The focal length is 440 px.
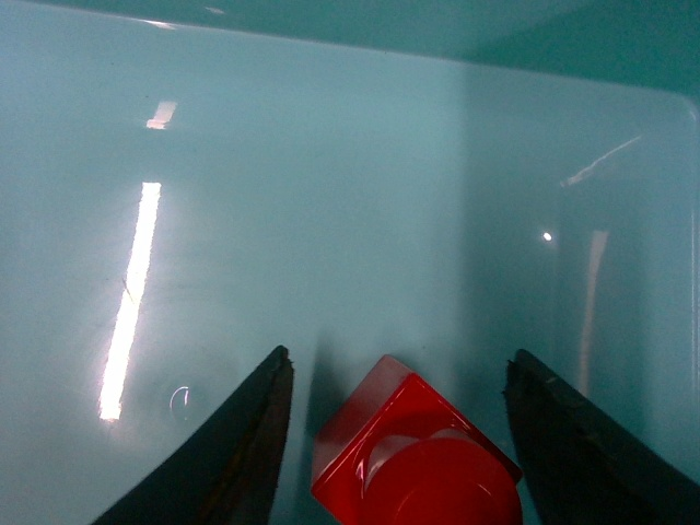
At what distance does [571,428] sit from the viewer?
7.3cm

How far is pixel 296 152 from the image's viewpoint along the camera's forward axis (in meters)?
0.128

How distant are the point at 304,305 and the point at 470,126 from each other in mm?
74

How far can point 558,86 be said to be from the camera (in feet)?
0.451

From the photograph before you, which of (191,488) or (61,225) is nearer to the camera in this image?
(191,488)

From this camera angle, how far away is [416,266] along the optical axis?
127 mm

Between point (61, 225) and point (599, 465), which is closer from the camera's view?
point (599, 465)

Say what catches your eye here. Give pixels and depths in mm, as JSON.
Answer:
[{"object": "red block", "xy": [410, 458], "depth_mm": 73}]

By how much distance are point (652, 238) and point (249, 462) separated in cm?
13.5

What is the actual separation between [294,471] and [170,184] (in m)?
0.086

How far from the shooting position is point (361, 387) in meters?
0.117

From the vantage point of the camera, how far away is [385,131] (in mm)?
131

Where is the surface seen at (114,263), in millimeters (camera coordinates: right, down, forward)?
(-66, -3, 119)

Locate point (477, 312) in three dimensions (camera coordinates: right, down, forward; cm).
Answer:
(3.5, 1.2, 12.8)

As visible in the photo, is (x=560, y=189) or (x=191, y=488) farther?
(x=560, y=189)

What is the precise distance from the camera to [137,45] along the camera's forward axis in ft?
0.417

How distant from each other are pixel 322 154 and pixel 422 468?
9.0 cm

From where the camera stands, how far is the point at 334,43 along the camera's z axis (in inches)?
5.18
